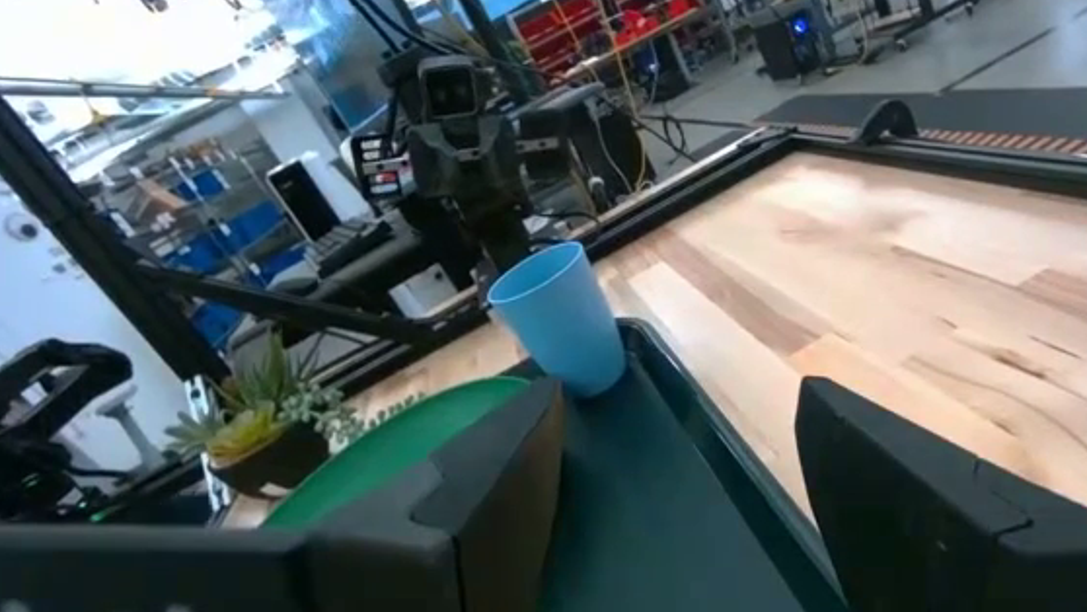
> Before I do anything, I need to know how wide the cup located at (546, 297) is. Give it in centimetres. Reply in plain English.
6.9cm, roughly.
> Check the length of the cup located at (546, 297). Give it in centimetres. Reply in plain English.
It measures roughly 11.9cm.
